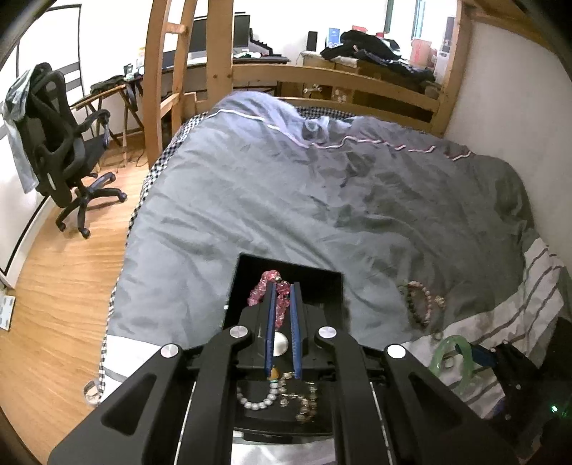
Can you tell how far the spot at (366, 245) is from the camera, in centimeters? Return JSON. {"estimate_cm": 31.9}
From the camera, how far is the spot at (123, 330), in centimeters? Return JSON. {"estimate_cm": 17.9}
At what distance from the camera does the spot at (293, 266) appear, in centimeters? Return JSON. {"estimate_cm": 23.1}
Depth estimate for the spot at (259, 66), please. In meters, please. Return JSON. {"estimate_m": 0.629}
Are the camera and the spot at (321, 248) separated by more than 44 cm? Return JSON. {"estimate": false}
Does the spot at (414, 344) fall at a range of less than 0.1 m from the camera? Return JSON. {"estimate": false}
